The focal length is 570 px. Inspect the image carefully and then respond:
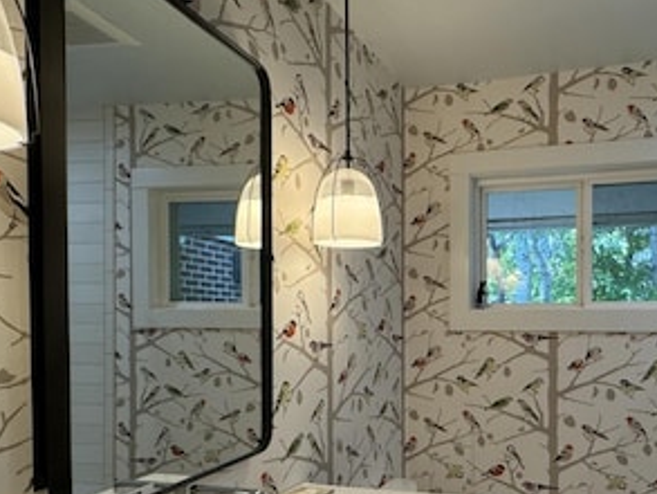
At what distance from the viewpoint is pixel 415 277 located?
253cm

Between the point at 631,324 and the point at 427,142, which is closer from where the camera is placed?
the point at 631,324

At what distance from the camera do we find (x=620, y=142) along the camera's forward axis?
7.24ft

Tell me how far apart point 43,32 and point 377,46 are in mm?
1427

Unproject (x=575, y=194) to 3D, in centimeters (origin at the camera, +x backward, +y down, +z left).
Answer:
(-242, -23, -110)

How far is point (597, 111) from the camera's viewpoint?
7.45 ft

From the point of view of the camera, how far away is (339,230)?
5.30ft

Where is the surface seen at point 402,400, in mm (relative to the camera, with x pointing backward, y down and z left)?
(-2467, 686, -341)

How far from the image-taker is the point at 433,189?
2542 millimetres

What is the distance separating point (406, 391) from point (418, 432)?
186 millimetres

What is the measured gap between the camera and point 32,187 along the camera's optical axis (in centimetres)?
107

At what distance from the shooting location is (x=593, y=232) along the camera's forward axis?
235 centimetres

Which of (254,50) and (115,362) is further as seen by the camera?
(254,50)

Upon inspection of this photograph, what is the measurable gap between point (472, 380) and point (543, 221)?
0.79 metres

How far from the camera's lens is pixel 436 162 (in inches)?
100

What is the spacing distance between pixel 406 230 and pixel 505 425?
962 millimetres

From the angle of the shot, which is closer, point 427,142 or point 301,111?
point 301,111

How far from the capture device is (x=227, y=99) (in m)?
1.52

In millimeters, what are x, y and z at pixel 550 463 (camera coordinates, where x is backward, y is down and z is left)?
(-2148, 897, -922)

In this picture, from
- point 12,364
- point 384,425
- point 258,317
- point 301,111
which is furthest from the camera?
point 384,425

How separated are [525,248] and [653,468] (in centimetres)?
108

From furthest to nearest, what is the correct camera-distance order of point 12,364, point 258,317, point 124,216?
1. point 258,317
2. point 124,216
3. point 12,364

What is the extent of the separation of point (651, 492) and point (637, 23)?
5.75 feet
